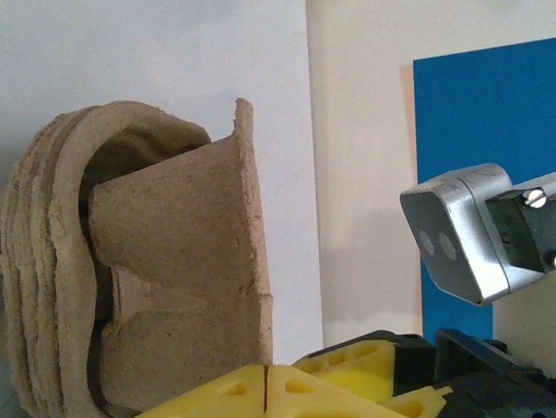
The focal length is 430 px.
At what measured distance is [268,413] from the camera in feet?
0.225

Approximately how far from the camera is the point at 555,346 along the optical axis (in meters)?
0.134

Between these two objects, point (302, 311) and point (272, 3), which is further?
point (302, 311)

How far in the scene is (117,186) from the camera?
0.117 meters

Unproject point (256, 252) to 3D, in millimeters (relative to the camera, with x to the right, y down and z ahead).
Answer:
(-5, 10, 96)

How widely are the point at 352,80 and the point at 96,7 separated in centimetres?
44.1

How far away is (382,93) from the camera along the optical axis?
1.893 ft

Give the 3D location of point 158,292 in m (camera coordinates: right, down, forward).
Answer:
(-0.032, 0.022, 0.112)

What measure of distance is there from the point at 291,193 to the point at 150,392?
1.183 ft

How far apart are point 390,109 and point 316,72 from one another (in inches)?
4.53

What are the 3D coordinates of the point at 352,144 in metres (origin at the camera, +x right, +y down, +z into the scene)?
(0.100, -0.086, 0.590)

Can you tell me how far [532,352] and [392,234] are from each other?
43.6cm

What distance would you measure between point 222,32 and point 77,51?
15.9 centimetres

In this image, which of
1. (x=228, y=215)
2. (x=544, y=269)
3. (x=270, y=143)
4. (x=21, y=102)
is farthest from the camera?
(x=270, y=143)

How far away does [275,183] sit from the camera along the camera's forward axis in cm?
41.7

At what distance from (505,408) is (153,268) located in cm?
9.8

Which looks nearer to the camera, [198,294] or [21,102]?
[198,294]

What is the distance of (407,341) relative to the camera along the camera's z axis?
0.585ft

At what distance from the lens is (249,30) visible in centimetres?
37.5

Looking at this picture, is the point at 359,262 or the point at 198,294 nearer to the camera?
the point at 198,294

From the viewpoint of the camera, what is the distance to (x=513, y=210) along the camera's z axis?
0.416 feet

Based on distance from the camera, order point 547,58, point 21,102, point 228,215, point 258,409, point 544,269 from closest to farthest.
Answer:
point 258,409
point 228,215
point 544,269
point 21,102
point 547,58

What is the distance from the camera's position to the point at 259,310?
9.5 cm
